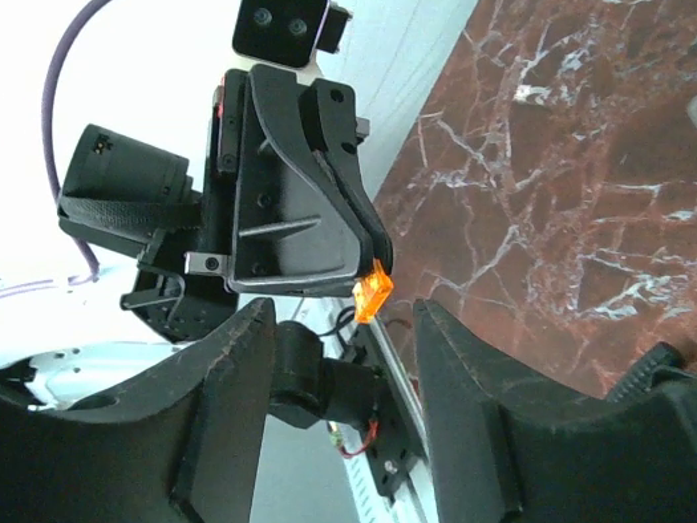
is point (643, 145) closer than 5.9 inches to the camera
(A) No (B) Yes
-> A
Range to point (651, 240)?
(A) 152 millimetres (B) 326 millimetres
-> B
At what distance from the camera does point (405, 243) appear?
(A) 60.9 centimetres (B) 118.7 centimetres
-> A
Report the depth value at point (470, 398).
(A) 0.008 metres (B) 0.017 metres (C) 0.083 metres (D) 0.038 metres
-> C
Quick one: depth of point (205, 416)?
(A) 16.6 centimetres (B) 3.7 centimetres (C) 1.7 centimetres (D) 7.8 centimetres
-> D
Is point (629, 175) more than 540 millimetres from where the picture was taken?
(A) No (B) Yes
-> A
